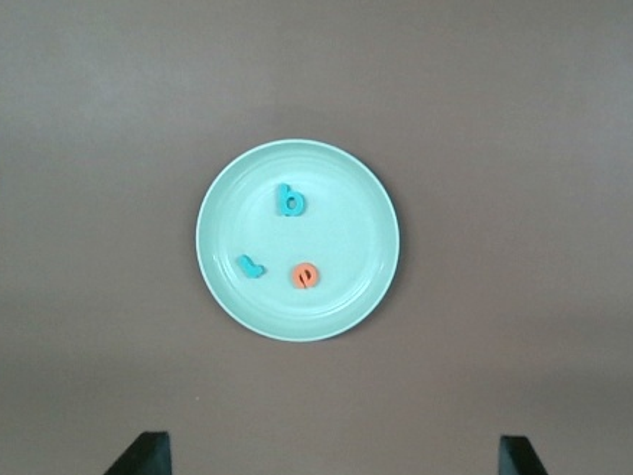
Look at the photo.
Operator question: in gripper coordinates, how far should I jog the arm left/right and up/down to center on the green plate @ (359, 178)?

left by 2 mm; up by 79 mm

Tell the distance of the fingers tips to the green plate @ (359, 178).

approx 398 mm

